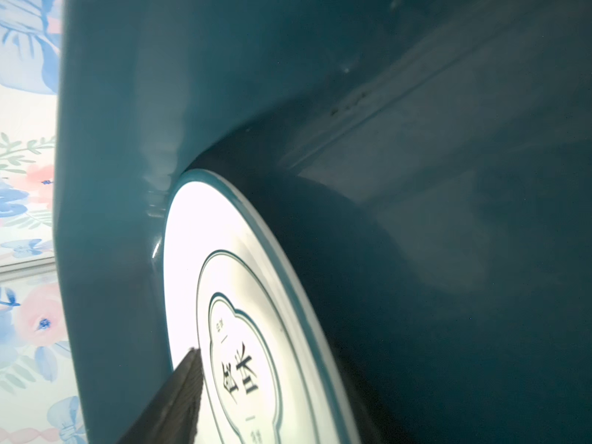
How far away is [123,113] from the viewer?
0.077m

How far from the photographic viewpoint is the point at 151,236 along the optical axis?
0.176m

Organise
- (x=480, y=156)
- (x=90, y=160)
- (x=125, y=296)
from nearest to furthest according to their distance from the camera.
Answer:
(x=480, y=156) < (x=90, y=160) < (x=125, y=296)

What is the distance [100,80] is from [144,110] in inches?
0.63

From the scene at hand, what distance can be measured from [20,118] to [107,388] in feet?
0.801

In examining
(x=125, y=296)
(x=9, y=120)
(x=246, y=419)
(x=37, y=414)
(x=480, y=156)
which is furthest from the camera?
(x=37, y=414)

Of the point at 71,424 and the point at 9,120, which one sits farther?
the point at 71,424

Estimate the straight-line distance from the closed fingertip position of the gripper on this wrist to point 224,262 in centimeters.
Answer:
4.7

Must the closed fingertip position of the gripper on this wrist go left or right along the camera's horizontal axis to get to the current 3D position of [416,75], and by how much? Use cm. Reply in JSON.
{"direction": "right", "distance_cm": 4.1}

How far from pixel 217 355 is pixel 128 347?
8.8cm

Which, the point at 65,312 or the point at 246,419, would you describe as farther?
the point at 65,312

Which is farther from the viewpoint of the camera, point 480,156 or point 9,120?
point 9,120

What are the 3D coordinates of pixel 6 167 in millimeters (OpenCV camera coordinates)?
(-341, -60, 253)

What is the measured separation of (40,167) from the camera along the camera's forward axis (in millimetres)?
274

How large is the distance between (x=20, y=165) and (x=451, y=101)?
0.417m

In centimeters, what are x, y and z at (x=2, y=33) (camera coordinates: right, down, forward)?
(-20.1, -12.1, 14.6)

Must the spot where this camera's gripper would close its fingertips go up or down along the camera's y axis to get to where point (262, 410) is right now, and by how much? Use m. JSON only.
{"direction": "down", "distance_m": 0.028}

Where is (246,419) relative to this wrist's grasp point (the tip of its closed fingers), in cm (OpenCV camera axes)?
(-1.4, 4.1, 2.6)

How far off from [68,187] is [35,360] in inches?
30.47

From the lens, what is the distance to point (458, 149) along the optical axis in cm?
6.7

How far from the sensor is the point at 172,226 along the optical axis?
0.149m

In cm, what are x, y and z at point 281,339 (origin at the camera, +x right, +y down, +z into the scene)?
(-0.6, 4.1, 9.2)

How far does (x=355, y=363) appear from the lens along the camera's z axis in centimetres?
9.8

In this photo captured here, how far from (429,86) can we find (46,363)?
0.901 m

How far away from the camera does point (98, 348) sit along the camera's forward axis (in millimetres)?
160

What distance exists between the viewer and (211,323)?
0.139m

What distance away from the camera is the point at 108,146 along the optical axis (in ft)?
0.293
